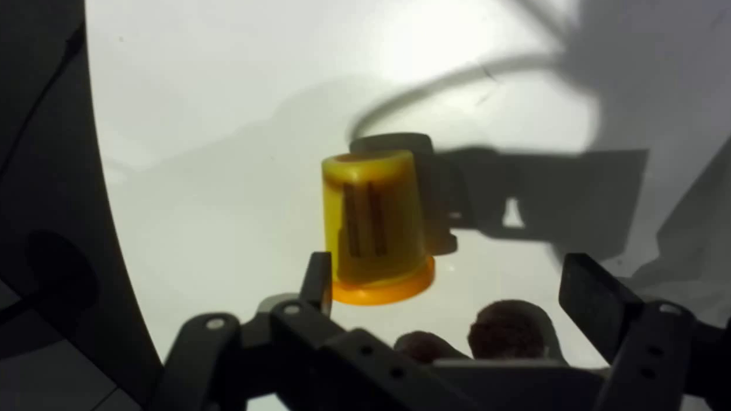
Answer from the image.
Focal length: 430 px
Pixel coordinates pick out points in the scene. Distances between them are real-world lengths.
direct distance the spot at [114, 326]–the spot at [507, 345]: 183.7 centimeters.
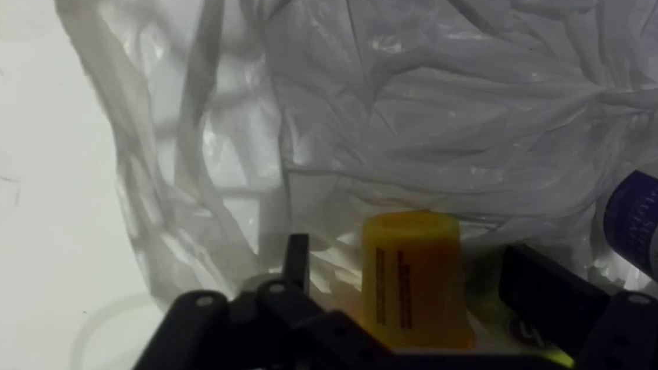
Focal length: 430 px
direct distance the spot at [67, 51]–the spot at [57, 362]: 16.0 centimeters.
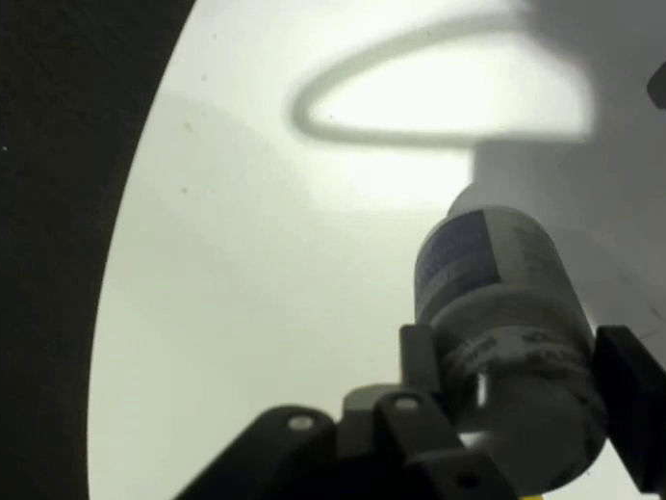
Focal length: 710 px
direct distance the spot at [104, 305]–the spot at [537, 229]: 19.2 centimeters.
